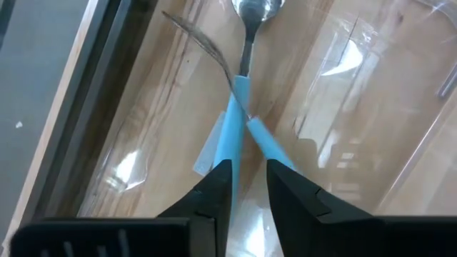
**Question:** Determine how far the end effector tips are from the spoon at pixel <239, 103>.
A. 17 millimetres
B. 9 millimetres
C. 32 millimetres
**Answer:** C

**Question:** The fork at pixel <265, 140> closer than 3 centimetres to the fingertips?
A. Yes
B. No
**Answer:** A

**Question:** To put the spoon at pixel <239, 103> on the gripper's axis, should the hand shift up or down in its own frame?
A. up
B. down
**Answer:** A

